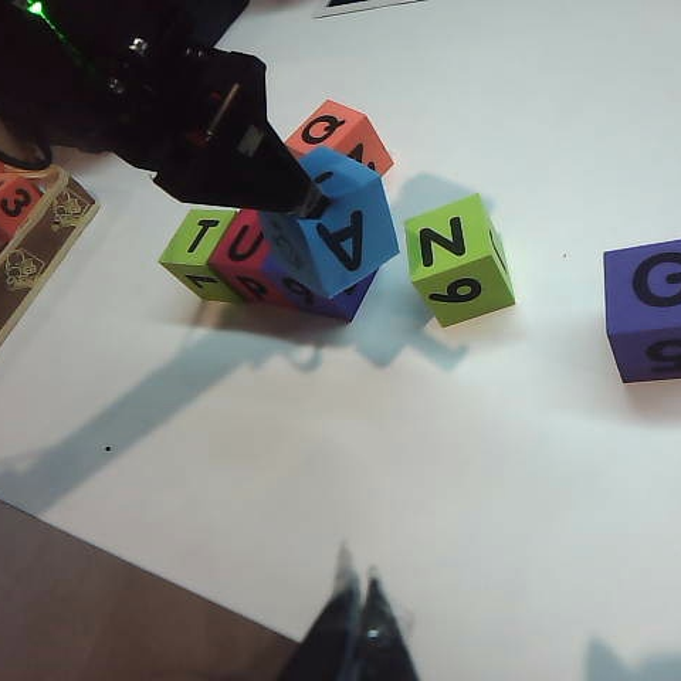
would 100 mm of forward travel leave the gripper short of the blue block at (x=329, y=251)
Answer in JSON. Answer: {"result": true}
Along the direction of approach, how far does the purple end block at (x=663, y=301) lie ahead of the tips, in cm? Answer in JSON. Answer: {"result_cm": 20.6}
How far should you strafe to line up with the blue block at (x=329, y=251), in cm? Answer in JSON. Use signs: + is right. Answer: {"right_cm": -4.2}
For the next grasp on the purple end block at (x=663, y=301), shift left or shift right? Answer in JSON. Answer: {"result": "right"}
